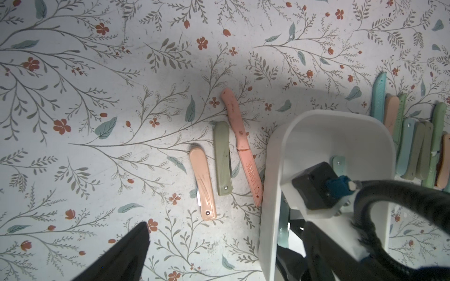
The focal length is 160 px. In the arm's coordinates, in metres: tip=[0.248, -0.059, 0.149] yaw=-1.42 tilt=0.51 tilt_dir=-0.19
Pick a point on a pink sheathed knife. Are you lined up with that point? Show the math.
Pink sheathed knife: at (235, 117)
Spot straight below the gripper: (207, 179)
Gap right in the picture ≈ 0.040 m
Gap up in the picture ≈ 0.082 m
Picture right, in the arm's axes = (cos(yaw), sin(yaw)) = (cos(-1.42), sin(-1.42)) = (0.150, -0.989)
Picture up, in the arm's axes = (-sin(yaw), cos(yaw)) = (0.989, 0.150)
Move = gap right × picture right + gap up × picture up = 0.040 × (0.150, -0.989) + 0.082 × (0.989, 0.150) = (0.087, -0.027) m
Goal = tip + move = (0.248, -0.059) + (0.087, -0.027) = (0.335, -0.086) m
Distance to move = √(0.087² + (-0.027)²) = 0.091 m
Lined up (within 0.02 m)? 0.091 ≥ 0.02, so no
